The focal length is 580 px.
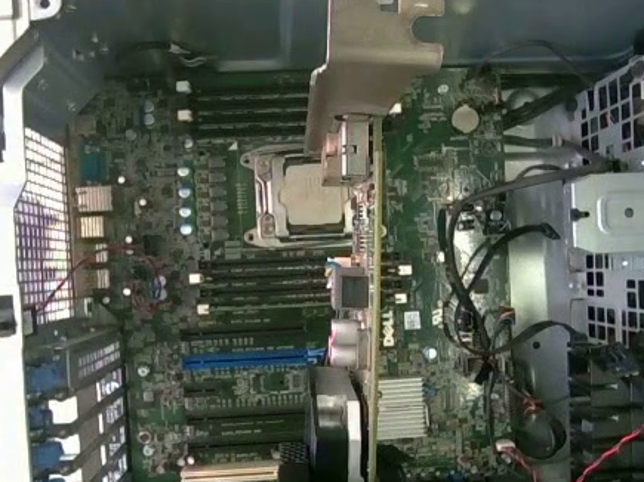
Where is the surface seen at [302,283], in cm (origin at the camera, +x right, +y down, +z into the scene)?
(-1.4, 3.1, 42.3)

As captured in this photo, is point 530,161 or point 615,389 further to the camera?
point 530,161

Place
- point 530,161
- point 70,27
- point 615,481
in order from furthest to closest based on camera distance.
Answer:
point 530,161
point 615,481
point 70,27

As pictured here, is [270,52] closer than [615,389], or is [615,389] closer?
[615,389]

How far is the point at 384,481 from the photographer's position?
0.126 metres

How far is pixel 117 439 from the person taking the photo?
0.391 metres

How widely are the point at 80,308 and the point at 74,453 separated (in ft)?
0.344

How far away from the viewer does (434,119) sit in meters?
0.436

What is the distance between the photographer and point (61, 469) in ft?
0.994

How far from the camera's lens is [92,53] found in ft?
1.175

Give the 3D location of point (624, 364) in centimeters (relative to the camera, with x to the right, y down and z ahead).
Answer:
(18.2, 7.5, 34.7)

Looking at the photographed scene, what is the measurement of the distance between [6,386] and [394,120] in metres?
0.305

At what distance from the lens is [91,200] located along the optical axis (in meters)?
0.389

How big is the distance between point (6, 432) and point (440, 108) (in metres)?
0.346

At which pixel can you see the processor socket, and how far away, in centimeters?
(293, 195), 42.0 centimeters

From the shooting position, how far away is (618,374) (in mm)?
352

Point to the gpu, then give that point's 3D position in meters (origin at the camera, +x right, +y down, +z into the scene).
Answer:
(363,292), at (0.010, 0.013, 0.145)

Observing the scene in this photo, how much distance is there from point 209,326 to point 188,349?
0.023 m

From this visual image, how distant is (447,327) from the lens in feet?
1.407
